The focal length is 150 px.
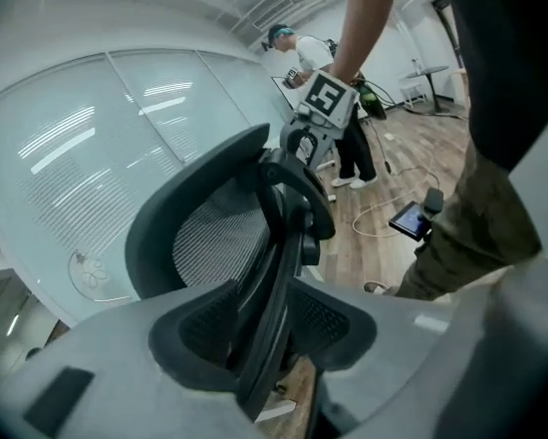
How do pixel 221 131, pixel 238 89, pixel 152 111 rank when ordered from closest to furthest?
1. pixel 152 111
2. pixel 221 131
3. pixel 238 89

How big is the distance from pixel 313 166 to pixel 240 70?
7.995 ft

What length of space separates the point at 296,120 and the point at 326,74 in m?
0.10

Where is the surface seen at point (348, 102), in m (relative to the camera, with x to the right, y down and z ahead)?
(0.124, -0.186, 0.191)

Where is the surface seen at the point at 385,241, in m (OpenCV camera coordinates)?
(0.792, 0.168, 0.952)

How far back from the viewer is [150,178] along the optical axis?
0.68 metres

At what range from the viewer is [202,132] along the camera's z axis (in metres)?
0.99

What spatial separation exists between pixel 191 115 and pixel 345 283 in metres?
1.66

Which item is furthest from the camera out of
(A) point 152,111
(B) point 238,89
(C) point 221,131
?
(B) point 238,89

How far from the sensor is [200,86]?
3.262 ft

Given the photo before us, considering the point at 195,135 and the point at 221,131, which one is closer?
the point at 195,135

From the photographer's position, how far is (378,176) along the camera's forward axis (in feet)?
4.69

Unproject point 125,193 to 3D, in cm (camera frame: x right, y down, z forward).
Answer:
(-77.0, -12.6, 56.4)

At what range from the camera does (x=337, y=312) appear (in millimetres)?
58

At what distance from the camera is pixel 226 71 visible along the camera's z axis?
51.32 inches

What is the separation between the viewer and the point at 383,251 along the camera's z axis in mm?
916

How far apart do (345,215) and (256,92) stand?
6.832 feet

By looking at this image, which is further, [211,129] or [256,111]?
[256,111]

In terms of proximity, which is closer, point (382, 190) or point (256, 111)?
point (382, 190)

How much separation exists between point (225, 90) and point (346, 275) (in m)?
2.08

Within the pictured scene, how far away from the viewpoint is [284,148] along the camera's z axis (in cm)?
29.4

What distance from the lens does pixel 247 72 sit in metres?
1.69

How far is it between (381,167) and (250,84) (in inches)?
82.28
